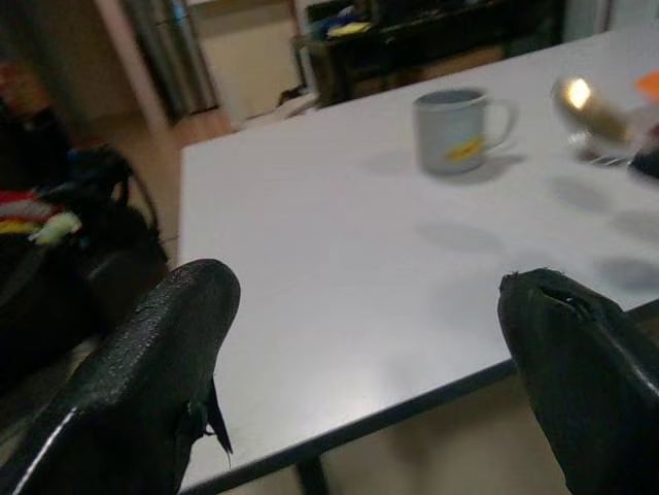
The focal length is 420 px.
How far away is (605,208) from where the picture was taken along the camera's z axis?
0.36 metres

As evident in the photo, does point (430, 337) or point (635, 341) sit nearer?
point (635, 341)

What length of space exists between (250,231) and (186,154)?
0.35 m

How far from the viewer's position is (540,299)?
0.272 feet

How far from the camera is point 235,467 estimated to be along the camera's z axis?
0.23 m

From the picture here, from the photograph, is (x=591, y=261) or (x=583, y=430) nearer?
(x=583, y=430)

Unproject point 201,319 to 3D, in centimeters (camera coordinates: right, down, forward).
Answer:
(-2.6, 1.3, 8.0)

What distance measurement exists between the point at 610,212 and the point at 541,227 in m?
0.06

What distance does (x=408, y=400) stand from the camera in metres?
0.24

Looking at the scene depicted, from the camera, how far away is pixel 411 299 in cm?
31.2

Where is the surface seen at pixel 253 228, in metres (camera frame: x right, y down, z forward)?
(-0.087, -0.022, 0.450)

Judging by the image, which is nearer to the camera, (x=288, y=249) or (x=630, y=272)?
(x=630, y=272)

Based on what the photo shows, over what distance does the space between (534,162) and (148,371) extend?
18.98 inches

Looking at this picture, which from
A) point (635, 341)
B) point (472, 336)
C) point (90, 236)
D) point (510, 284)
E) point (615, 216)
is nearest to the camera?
point (635, 341)

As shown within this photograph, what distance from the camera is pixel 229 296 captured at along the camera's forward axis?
97 millimetres

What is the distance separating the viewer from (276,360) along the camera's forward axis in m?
0.29

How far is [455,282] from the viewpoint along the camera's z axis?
0.32 meters

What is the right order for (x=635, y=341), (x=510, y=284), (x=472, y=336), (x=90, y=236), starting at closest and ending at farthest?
(x=635, y=341)
(x=510, y=284)
(x=472, y=336)
(x=90, y=236)

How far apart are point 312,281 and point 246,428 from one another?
0.14 meters

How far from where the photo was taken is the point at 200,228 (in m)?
0.47

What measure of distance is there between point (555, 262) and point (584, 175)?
0.503 feet

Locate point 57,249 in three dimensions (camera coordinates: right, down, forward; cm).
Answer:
(-77.9, -0.1, 115.8)
